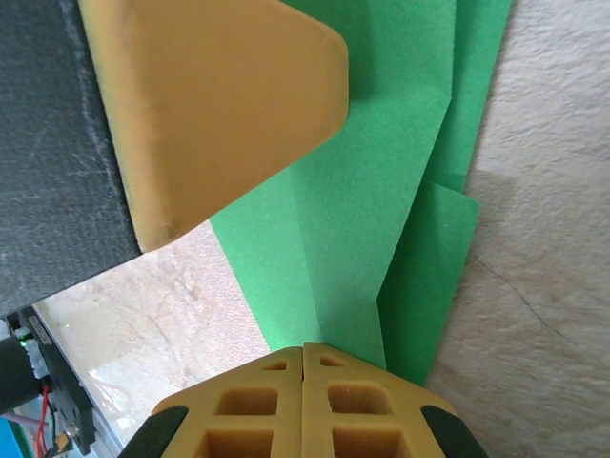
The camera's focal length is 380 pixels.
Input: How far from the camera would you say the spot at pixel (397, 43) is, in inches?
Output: 2.4 in
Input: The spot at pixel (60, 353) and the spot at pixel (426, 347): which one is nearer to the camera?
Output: the spot at pixel (426, 347)
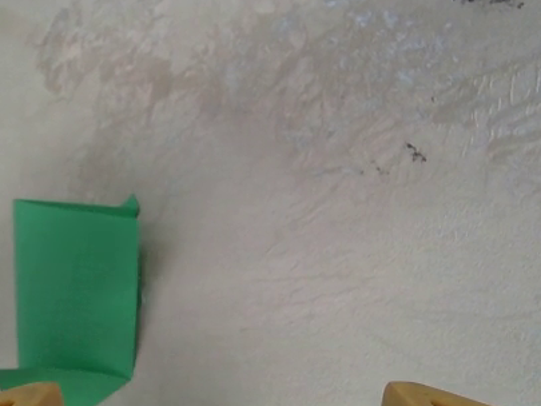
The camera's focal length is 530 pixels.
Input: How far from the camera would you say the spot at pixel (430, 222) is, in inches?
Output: 9.0 in
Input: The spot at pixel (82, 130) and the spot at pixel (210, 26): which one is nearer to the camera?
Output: the spot at pixel (210, 26)
